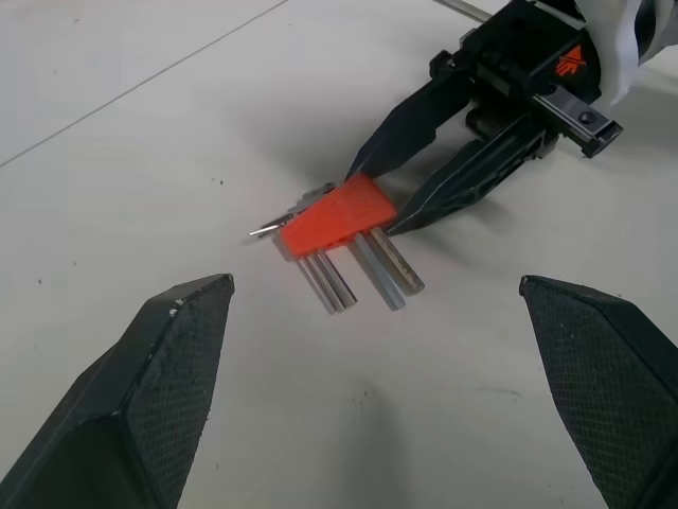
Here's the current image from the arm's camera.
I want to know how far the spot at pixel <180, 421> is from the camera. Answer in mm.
About 70 mm.
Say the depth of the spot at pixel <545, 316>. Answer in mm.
92 mm.
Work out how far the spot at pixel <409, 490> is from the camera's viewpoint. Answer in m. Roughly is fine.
0.13 m.
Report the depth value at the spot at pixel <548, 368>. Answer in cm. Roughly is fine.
The camera is 9 cm from the spot at pixel <548, 368>.
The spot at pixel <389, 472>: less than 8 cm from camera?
No
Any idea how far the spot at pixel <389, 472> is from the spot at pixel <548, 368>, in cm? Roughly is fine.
That's roughly 7 cm.
